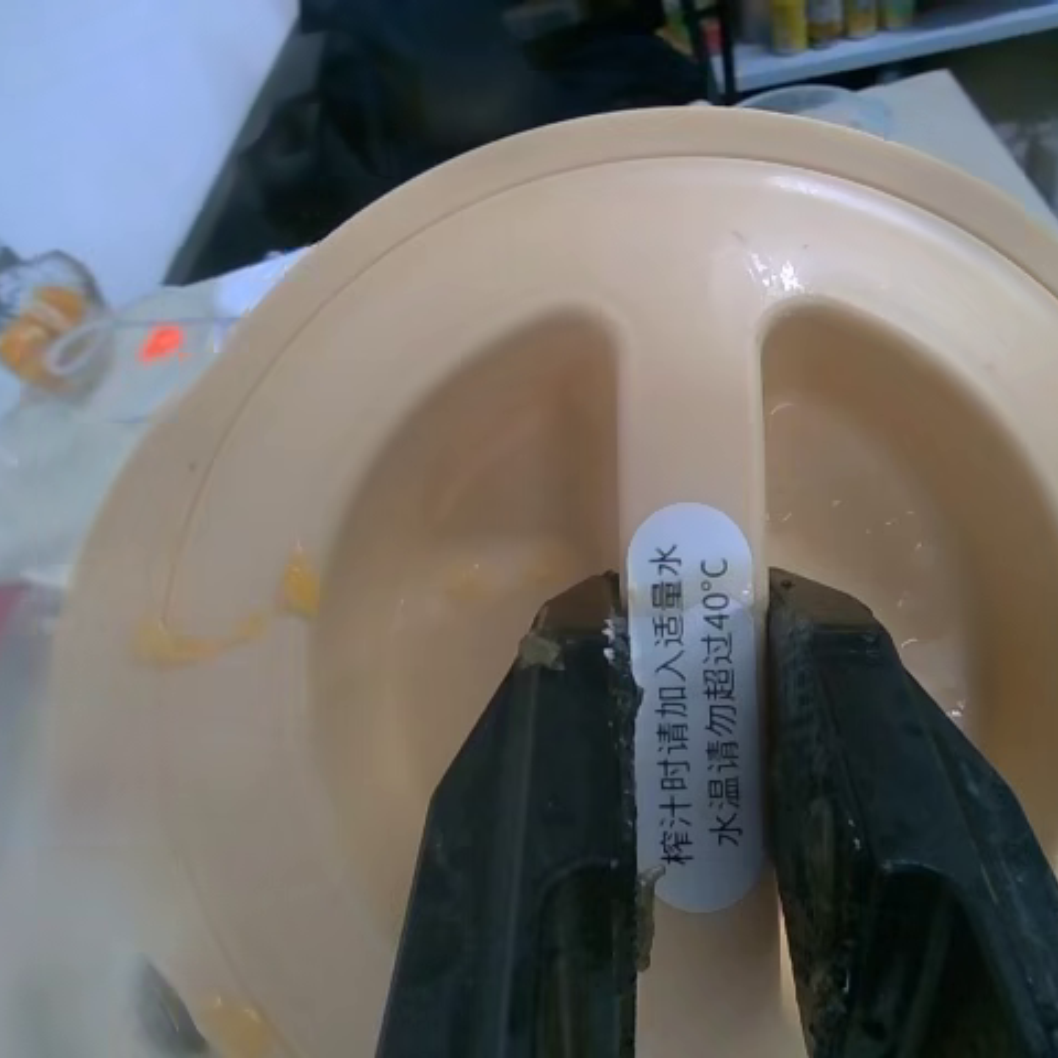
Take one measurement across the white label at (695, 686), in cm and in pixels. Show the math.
True size ~ 4.0 cm
Opposite edges: (690, 503), (703, 910)
Size in the image = sqrt((703 - 690)**2 + (910 - 503)**2) = 407 px
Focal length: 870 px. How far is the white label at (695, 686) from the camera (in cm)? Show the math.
Distance from the camera = focal length * true size / size in the image = 870 * 4.0 / 407 = 8.6 cm
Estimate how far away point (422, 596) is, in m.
0.111
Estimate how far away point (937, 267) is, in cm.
10.7
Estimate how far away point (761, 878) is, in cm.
8.3
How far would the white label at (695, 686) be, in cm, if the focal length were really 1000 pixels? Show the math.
Distance from the camera = focal length * true size / size in the image = 1000 * 4.0 / 407 = 9.8 cm
